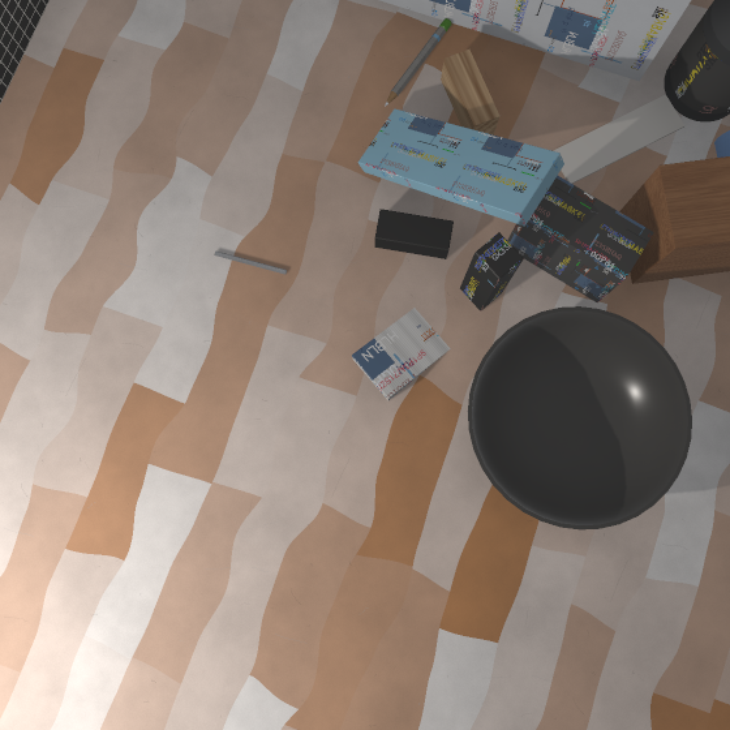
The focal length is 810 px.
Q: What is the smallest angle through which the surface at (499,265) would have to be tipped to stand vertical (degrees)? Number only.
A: 89
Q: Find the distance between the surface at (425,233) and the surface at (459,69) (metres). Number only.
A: 0.142
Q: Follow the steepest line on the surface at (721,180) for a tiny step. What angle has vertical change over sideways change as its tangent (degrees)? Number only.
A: 0
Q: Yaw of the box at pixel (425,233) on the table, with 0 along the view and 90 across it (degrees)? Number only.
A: 77
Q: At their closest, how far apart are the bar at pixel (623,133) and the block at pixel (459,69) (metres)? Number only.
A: 0.051
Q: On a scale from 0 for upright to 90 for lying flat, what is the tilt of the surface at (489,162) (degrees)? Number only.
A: 60
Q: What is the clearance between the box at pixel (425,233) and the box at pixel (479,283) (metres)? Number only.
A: 0.026
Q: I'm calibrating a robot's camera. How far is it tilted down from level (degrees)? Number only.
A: 81
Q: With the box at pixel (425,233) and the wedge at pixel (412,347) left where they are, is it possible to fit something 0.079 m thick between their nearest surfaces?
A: no
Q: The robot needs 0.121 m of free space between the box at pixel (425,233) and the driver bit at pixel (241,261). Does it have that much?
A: no
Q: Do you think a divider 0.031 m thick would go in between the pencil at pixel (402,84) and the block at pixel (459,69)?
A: no
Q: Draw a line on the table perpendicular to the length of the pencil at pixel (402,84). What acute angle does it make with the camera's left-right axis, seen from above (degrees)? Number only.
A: 38
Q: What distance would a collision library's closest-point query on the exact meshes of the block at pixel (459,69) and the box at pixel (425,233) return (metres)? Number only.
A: 0.080
